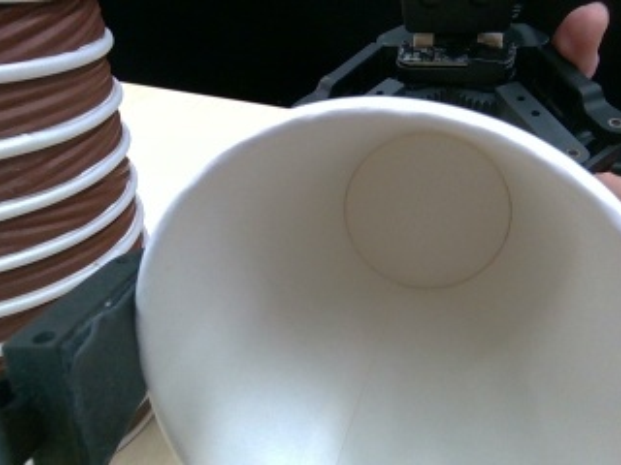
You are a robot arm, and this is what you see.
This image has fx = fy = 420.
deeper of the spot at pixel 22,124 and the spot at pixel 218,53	the spot at pixel 218,53
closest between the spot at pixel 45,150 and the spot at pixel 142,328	the spot at pixel 142,328
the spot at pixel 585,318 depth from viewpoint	6.3 cm
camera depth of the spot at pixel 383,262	11.7 cm
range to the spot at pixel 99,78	12.0 cm
